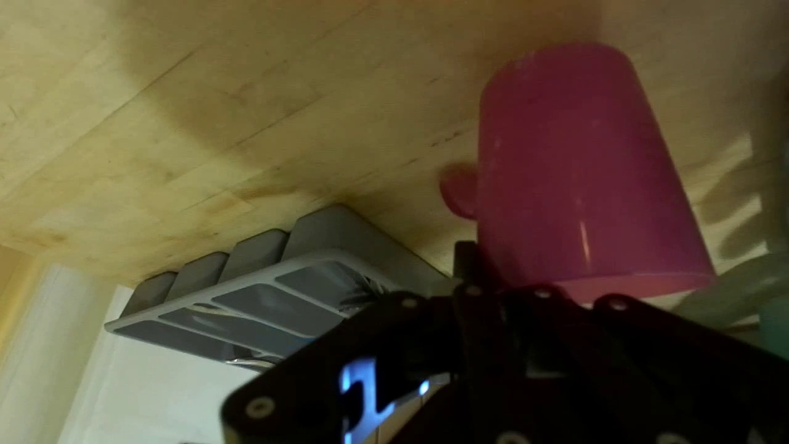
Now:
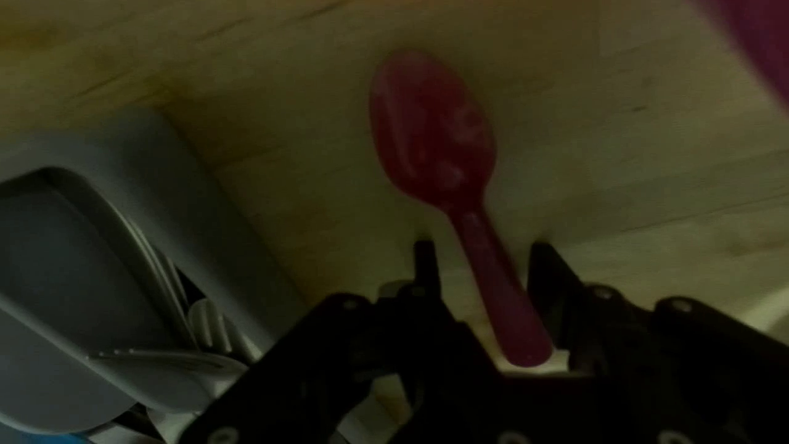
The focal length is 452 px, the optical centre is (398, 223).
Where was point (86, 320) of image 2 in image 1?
[330, 295]
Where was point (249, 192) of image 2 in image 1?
[387, 224]
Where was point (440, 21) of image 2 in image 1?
[466, 156]
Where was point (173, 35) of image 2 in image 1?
[345, 180]
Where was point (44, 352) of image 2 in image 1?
[300, 302]
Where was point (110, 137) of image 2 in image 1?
[340, 242]
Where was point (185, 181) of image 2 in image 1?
[363, 238]
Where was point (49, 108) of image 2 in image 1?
[293, 210]
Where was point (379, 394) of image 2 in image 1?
hidden
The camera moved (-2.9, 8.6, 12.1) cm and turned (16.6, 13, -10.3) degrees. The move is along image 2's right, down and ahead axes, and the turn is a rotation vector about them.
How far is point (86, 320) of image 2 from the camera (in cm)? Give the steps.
Same point in image 1: (330, 295)
Lens distortion: small
Without the rotation = (330, 295) rotated by (-16.6, -13, 10.3) degrees = (180, 424)
Shift in y = 424 - 320 = 104 px
Pixels from centre = 424 - 223 = 201 px
Depth = (focal length · move down - pixels from centre · move ahead) / shift = (452 · 8.6 - 201 · 12.1) / 104 = (3887.2 - 2432.1) / 104 = 1455.1 / 104 = 14.0 cm
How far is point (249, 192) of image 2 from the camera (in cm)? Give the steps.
Same point in image 1: (387, 224)
Lens distortion: small
Without the rotation = (387, 224) rotated by (-16.6, -13, 10.3) degrees = (267, 349)
Shift in y = 349 - 192 = 157 px
Pixels from centre = 349 - 223 = 126 px
Depth = (focal length · move down - pixels from centre · move ahead) / shift = (452 · 8.6 - 126 · 12.1) / 157 = (3887.2 - 1524.6) / 157 = 2362.6 / 157 = 15.0 cm
